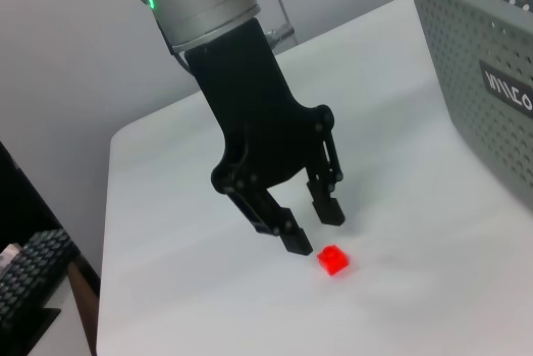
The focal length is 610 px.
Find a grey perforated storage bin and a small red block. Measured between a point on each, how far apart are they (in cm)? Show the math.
Grey perforated storage bin: pixel (514, 29), depth ≈ 28.7 cm
Small red block: pixel (333, 259), depth ≈ 43.2 cm
Offset across the image ≈ 15.1 cm
Depth offset = 43.2 − 28.7 = 14.5 cm
Distance = √(offset across the image² + depth offset²) = √(15.1² + 14.5²) = 20.9 cm
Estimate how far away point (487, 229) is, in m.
0.416
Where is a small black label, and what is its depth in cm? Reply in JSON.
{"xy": [500, 85], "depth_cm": 35.0}
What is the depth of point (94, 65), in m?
0.788
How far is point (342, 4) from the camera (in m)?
0.850
